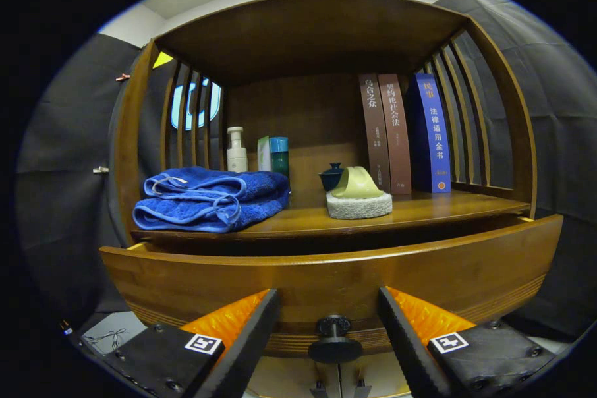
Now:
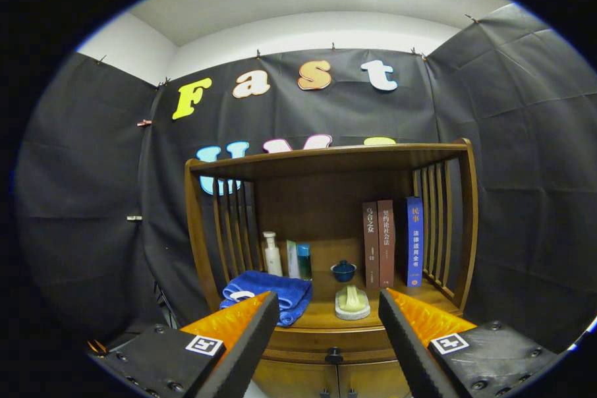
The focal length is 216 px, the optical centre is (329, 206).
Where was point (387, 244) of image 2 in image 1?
[397, 125]
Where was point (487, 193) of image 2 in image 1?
[493, 124]
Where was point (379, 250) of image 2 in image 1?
[387, 133]
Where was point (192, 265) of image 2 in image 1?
hidden
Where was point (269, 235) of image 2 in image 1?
[234, 129]
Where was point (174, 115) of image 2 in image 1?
[155, 65]
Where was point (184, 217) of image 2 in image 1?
[151, 162]
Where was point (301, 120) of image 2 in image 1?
hidden
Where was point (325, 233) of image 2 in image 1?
[310, 138]
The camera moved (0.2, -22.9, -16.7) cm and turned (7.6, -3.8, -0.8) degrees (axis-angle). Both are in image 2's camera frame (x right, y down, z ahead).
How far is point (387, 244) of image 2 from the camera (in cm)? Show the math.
Match in image 1: (397, 125)
Lens distortion: too large to triangulate
Depth ≈ 53.1 cm
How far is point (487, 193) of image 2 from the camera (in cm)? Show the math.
Match in image 1: (493, 124)
Lens distortion: too large to triangulate
Depth ≈ 80.5 cm
